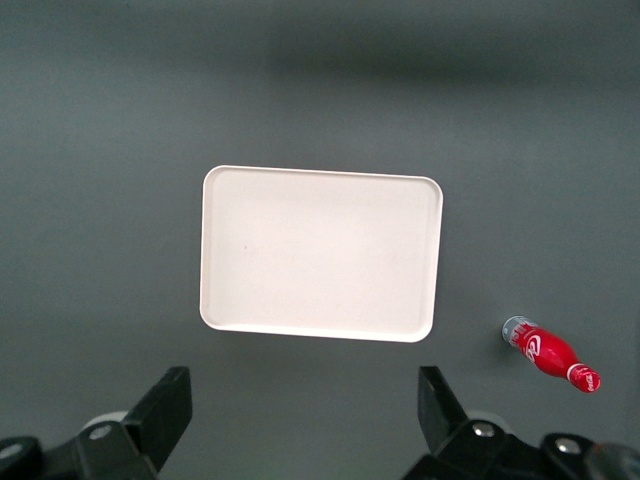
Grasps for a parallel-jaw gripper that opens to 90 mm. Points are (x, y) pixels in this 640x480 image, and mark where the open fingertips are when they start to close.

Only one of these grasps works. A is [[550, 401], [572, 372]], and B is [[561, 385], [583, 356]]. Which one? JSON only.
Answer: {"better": "B", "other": "finger_hits_object"}

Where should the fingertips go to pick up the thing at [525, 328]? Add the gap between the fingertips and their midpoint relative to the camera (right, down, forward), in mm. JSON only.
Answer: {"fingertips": [[544, 377], [601, 356]], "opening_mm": 73, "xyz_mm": [298, 152, 458]}

